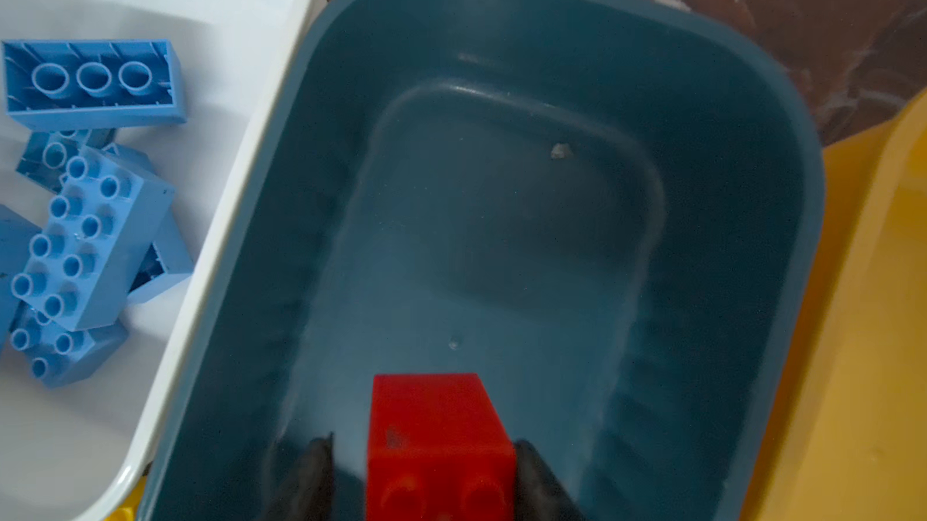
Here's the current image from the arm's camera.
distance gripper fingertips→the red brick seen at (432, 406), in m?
0.012 metres
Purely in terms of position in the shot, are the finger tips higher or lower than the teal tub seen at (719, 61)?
lower
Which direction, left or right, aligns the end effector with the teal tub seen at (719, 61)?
right
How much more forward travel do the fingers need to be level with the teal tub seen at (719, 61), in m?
0.068 metres
